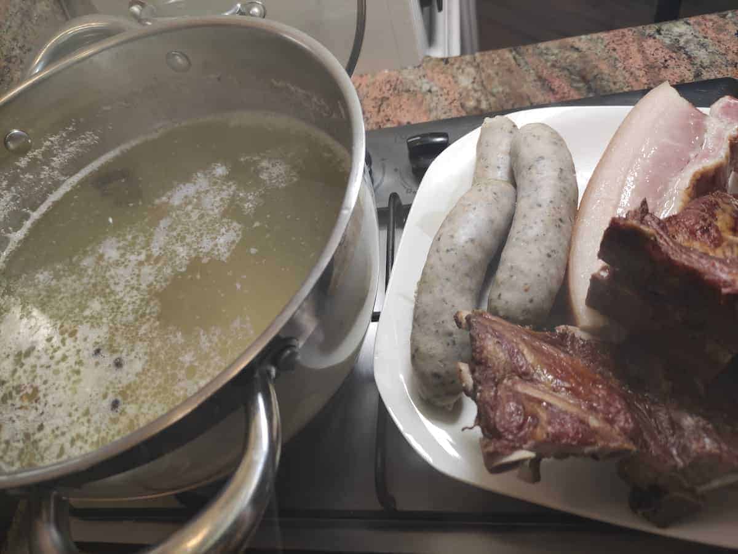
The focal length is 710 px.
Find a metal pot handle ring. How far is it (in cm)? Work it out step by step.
Position in the image: (78, 37)
Edge pixels: (26, 69), (131, 19)
Span in pixels = √((131 − 26)² + (69 − 19)²) = 116 px
Physical span ≈ 8.4 cm
Distance = focal length × physical span / span in pixels = 710 × 8.4 / 116 = 51.4 cm
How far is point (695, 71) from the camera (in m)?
0.562
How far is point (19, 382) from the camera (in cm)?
46.8
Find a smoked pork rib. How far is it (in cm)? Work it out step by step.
Position in the image: (542, 392)
Edge pixels: (457, 321), (634, 446)
Span in pixels = √((634 − 457)² + (446 − 321)²) = 217 px
Physical span ≈ 11.0 cm
Distance = focal length × physical span / span in pixels = 710 × 11.0 / 217 = 36.0 cm
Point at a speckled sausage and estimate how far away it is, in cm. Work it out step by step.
Position in the image: (461, 265)
Edge pixels: (424, 396), (505, 117)
Span in pixels = √((505 − 424)² + (396 − 117)²) = 291 px
Physical span ≈ 18.1 cm
Distance = focal length × physical span / span in pixels = 710 × 18.1 / 291 = 44.2 cm
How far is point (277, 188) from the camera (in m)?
0.508
